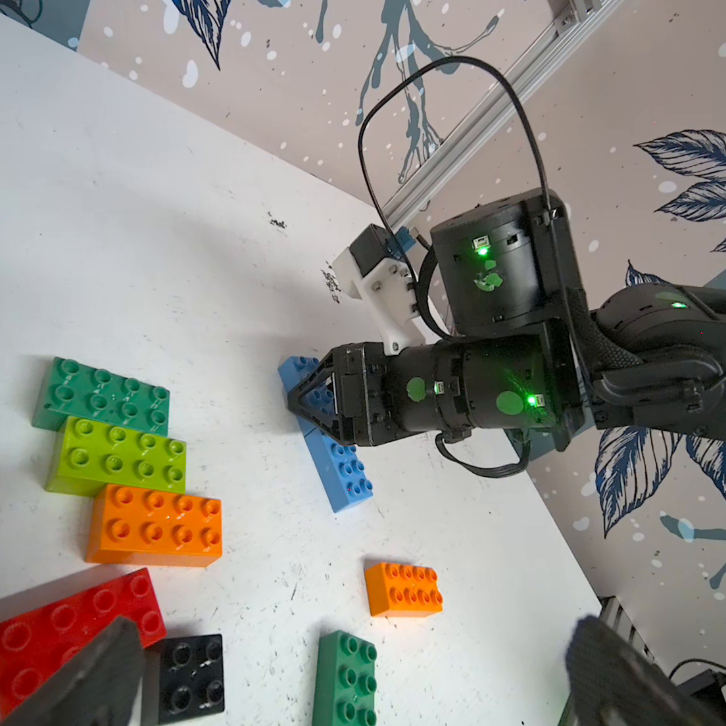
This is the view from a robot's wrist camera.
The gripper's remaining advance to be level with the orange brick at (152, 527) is 4.2 inches.
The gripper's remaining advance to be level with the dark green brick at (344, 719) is 3.1 inches.
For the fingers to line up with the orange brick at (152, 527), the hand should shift 4.0 inches to the left.
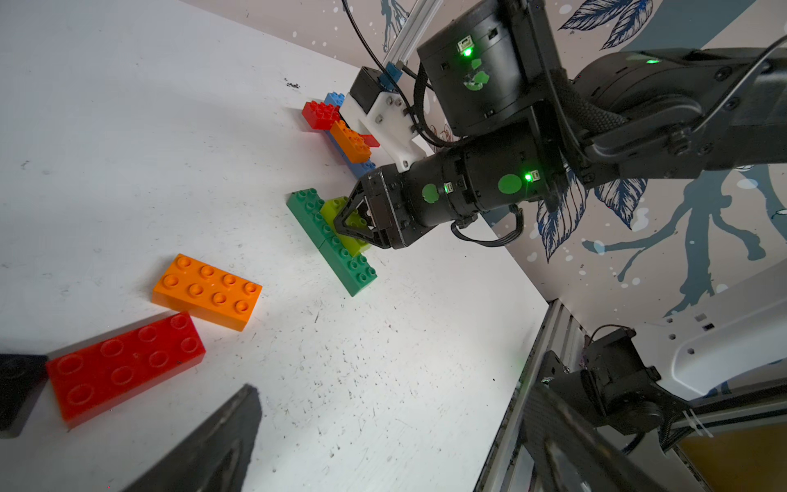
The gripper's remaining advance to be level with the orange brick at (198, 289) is 4.0 inches.
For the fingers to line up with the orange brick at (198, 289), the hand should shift 5.5 inches to the left.
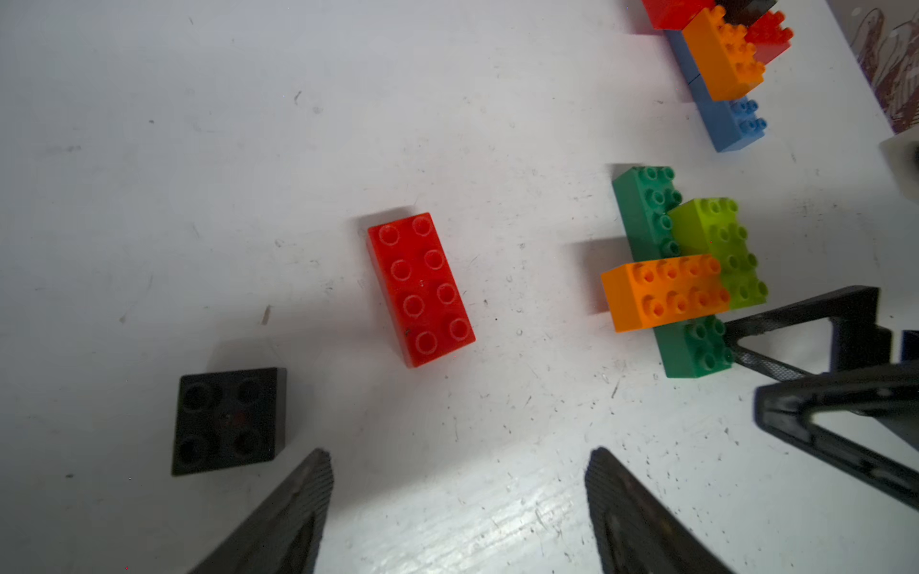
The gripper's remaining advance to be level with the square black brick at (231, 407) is 0.9 inches.
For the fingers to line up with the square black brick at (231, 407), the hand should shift 3.3 inches to the left.
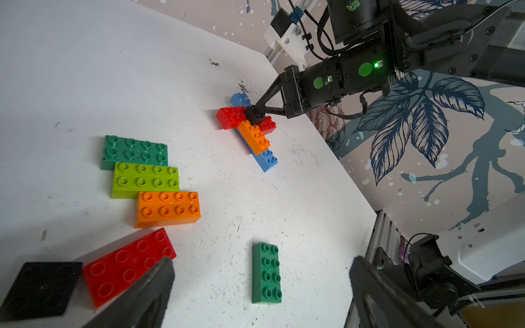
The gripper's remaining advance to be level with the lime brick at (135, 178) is 4.3 inches.
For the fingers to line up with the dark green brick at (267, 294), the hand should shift 0.3 inches to the right.
